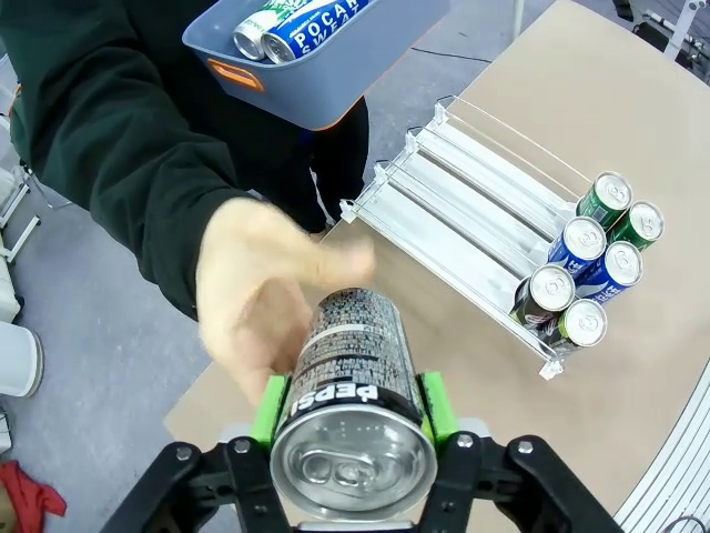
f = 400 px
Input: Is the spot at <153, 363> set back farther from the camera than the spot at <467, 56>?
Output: no
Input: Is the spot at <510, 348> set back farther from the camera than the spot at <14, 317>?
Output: no
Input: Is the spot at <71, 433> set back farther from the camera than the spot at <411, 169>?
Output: yes
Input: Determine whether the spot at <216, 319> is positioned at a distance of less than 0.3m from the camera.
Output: yes
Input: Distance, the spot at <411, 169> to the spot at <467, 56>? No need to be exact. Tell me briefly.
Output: roughly 1.6m
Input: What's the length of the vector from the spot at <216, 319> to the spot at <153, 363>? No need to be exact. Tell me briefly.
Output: roughly 1.6m
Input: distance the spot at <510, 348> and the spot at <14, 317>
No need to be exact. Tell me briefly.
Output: About 2.6m.
